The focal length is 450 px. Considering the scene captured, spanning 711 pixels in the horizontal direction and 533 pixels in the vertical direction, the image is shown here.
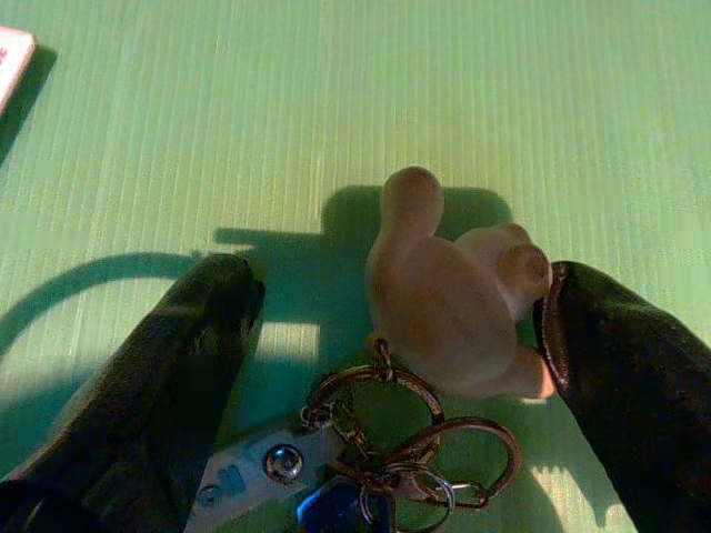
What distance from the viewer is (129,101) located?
12.0 centimetres

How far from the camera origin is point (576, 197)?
0.12 metres

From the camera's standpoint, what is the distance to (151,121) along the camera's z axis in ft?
0.39

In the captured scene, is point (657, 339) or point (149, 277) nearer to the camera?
point (657, 339)

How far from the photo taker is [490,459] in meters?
0.10

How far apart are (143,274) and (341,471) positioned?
6.5 cm

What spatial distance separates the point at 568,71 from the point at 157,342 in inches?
5.27

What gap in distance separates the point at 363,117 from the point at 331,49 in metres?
0.02

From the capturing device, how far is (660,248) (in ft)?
0.40

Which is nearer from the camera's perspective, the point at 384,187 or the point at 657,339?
the point at 657,339

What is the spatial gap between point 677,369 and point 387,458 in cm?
5.5

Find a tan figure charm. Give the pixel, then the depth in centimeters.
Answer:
(450,294), 9.0 centimeters

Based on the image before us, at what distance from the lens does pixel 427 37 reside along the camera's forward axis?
13.2 cm

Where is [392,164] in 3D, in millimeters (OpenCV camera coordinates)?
(10, -27, 122)

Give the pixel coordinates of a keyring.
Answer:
(411, 445)

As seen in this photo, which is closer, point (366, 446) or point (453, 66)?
point (366, 446)

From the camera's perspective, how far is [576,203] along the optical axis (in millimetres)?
123

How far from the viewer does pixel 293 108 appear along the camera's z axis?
0.404ft

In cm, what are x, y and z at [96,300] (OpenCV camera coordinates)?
(-6.1, 0.8, 10.5)
